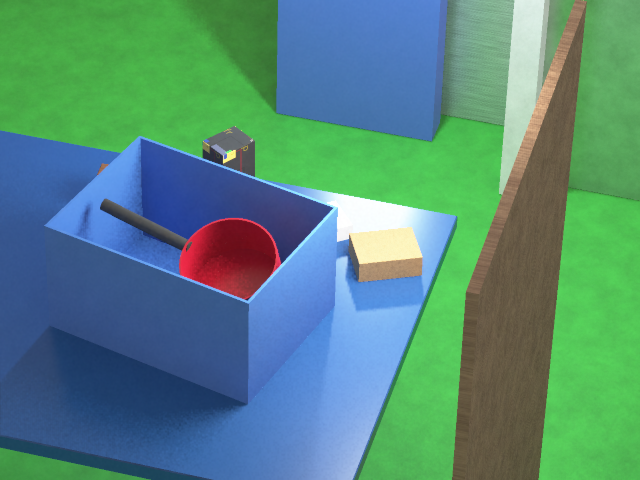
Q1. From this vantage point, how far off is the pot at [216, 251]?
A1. 459 cm.

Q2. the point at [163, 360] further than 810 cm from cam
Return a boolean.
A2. False

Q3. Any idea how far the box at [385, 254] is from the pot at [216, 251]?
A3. 32 cm.

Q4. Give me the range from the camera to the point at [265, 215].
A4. 461 cm.

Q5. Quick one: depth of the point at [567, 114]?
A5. 455 cm.

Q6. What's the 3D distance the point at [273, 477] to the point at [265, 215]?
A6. 52 cm.

